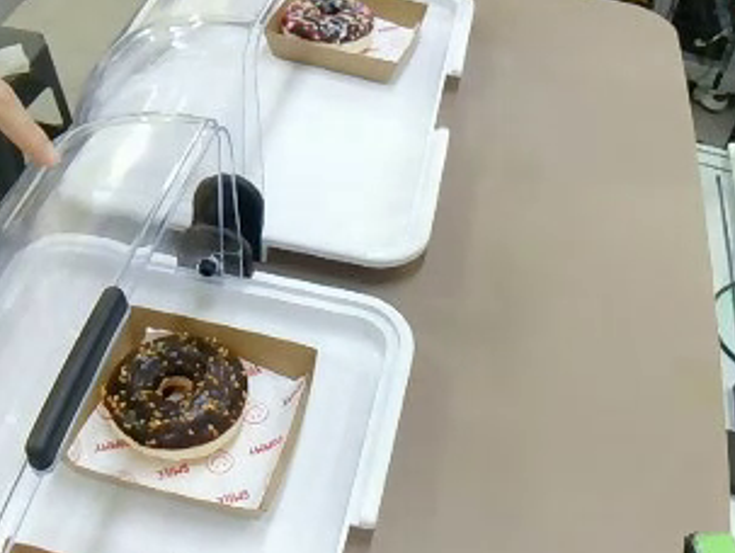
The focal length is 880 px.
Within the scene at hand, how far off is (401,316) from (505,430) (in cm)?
11.0

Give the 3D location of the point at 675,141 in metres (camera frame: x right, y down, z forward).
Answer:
(0.315, -0.139, 0.857)

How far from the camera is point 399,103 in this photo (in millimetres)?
837

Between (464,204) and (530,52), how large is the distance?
0.903ft

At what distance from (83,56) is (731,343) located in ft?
6.900

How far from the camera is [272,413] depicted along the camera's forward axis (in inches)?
22.93

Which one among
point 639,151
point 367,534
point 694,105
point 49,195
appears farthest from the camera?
point 694,105

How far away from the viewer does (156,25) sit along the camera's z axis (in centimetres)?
63.7

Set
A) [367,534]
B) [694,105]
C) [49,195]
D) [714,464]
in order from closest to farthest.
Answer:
[49,195] < [367,534] < [714,464] < [694,105]

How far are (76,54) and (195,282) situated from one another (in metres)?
2.043

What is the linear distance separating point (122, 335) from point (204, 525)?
0.477 ft

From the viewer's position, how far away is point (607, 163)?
2.685 feet

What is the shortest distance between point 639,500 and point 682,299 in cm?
20.5

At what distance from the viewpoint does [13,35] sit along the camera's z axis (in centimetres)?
172.9

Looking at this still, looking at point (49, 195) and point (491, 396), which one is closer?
point (49, 195)

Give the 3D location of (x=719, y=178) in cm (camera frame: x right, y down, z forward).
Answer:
(45.1, -12.9, 106.5)

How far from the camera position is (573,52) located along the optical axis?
0.950m

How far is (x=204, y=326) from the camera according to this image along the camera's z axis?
0.595 m

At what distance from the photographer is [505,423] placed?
23.91 inches

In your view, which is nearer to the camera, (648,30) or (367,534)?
(367,534)

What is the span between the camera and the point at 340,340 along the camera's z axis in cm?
62.7

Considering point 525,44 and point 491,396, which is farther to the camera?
point 525,44

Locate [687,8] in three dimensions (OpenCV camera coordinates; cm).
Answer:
(99.8, -84.2, 254.0)
